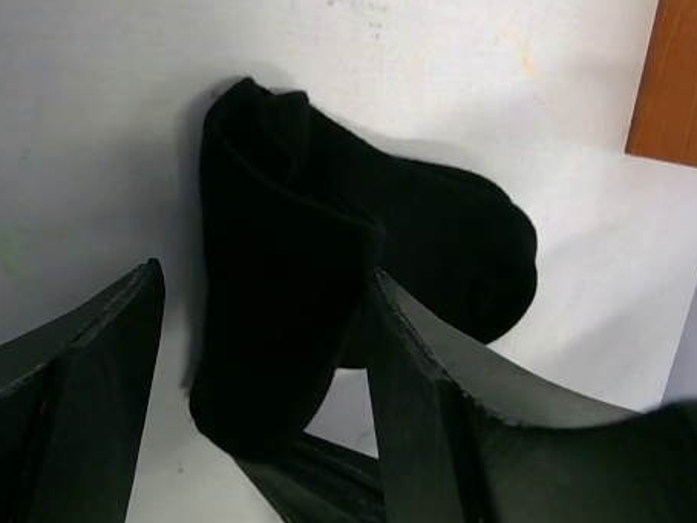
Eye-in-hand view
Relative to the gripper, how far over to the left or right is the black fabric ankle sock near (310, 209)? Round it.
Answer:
Right 0.01 metres
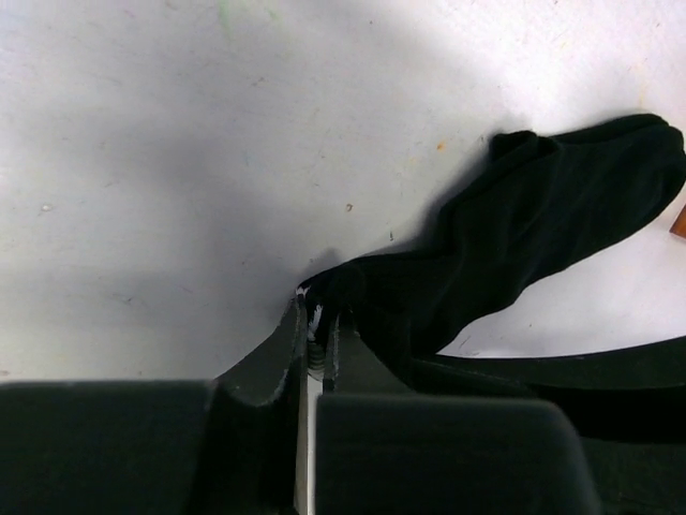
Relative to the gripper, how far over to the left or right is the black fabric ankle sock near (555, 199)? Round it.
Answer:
Right 0.11 metres
